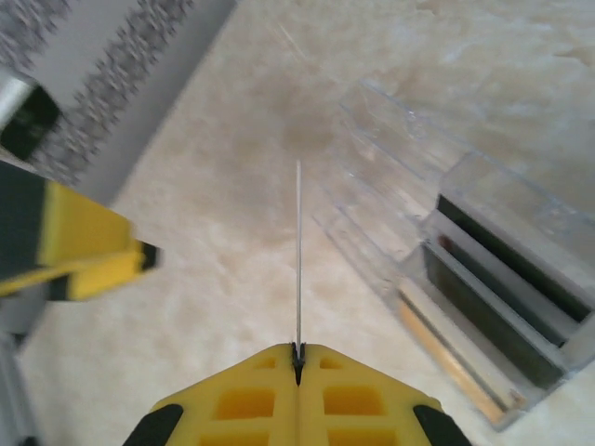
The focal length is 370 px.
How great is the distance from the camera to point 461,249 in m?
0.20

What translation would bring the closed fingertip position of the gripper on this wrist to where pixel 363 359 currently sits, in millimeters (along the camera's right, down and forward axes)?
(50, 65, 183)

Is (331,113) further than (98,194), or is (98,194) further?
(98,194)

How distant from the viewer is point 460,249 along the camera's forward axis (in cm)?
19.7

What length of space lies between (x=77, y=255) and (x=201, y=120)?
0.42m

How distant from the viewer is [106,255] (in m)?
0.16

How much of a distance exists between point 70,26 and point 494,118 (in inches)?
22.38

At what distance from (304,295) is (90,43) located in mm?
507

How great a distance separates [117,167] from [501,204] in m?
0.59

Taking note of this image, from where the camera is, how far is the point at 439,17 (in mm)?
362

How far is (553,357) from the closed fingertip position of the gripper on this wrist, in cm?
12.9

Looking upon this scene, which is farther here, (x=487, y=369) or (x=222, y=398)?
(x=487, y=369)

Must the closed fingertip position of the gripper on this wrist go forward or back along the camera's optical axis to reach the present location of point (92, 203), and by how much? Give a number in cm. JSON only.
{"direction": "forward", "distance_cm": 6.6}

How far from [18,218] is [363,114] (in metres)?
0.31

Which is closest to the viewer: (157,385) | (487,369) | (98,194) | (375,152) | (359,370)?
(359,370)

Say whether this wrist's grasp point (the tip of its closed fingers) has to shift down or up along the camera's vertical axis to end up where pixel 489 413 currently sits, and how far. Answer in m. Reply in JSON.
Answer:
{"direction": "down", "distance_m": 0.079}

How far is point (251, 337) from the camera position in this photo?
33.9cm

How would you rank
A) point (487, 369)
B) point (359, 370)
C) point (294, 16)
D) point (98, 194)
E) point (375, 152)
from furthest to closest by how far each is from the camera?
point (98, 194) → point (294, 16) → point (375, 152) → point (487, 369) → point (359, 370)

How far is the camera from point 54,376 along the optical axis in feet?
1.59

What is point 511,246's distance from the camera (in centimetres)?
16.8

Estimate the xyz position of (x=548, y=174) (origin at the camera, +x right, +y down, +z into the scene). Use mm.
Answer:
(177, -37, 255)

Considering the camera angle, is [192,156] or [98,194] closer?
[192,156]

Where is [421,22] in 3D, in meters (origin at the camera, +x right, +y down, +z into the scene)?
(0.127, -0.210, 0.372)

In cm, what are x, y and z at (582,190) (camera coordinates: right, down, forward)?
(19.0, -2.5, 24.1)

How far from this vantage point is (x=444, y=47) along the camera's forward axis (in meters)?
0.34

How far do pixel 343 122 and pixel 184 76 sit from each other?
1.324ft

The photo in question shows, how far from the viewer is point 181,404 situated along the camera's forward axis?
6.3cm
